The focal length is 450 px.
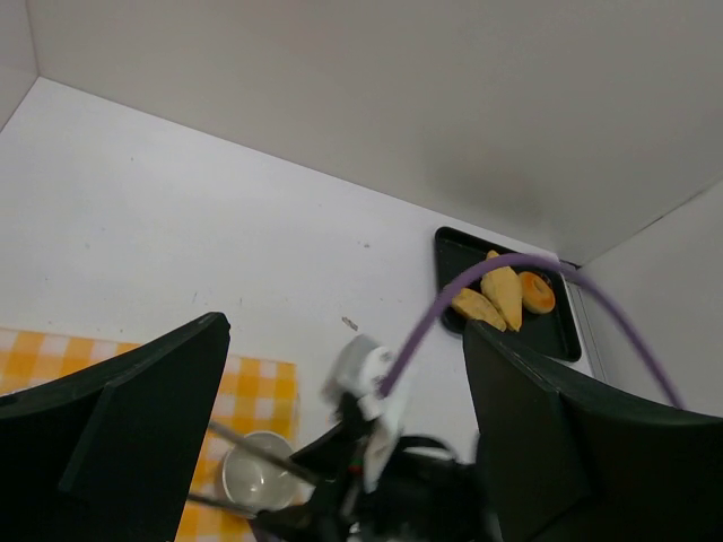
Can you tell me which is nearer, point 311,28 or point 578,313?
point 311,28

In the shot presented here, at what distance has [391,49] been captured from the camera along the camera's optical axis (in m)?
0.639

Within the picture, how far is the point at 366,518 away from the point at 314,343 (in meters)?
0.408

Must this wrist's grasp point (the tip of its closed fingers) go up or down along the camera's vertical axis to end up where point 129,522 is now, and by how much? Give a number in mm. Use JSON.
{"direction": "down", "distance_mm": 34}

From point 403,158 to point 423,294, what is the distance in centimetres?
25.2

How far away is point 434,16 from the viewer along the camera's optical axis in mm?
597

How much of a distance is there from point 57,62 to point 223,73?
24.8cm

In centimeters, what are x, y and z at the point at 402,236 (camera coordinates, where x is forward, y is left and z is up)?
(86.2, -8.0, 7.5)

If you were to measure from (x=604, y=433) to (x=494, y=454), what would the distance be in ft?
0.185

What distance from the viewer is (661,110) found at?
28.33 inches

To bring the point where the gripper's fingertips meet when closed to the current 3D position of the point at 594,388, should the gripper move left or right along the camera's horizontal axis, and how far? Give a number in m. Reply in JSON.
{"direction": "right", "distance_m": 0.052}

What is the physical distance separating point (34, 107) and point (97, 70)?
0.107m

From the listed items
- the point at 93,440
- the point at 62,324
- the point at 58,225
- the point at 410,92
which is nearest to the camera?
the point at 93,440

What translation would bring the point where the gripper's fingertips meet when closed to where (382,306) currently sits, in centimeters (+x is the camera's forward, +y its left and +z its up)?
(60.6, -4.2, -3.6)

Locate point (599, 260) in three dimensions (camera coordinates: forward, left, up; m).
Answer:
(1.080, -0.583, 0.037)

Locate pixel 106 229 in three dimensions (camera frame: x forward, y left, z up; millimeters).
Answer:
(610, 353, 63)

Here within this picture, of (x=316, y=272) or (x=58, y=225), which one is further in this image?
(x=316, y=272)

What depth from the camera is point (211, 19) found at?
0.604 metres

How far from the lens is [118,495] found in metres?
0.085

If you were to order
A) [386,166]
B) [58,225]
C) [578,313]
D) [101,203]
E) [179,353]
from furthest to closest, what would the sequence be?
[578,313], [386,166], [101,203], [58,225], [179,353]

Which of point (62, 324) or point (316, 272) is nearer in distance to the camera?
point (62, 324)

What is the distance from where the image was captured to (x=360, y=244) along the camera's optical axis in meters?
0.804

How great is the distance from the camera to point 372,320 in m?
0.732

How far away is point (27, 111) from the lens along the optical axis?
64.7cm

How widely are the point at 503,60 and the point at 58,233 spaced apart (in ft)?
2.186

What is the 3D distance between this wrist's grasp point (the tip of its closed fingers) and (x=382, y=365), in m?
0.124

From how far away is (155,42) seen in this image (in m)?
0.633
